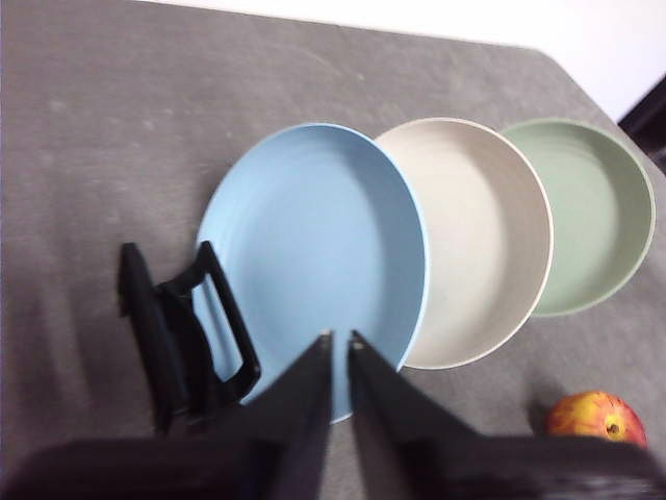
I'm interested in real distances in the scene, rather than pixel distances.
As the crow flies, the spot at pixel (40,354) to the spot at pixel (273,282) is 16.4 centimeters.
The photo places the spot at pixel (544,383) at a depth of 47.8 centimeters.
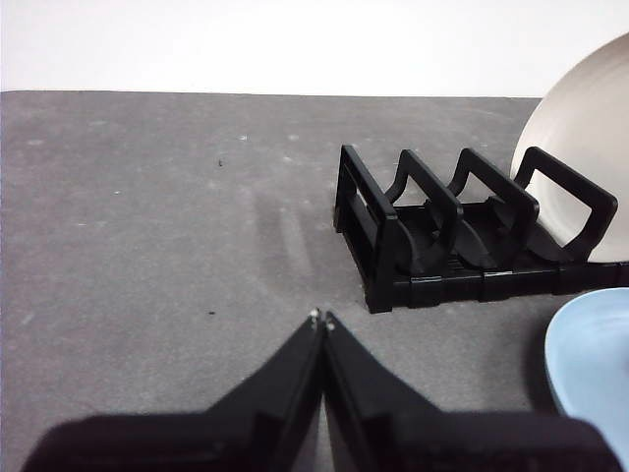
As the crow flies, the spot at pixel (332,185) to the spot at pixel (285,98) is 30.7 centimeters.
The photo places the spot at pixel (371,386) at a depth of 8.7 centimeters.
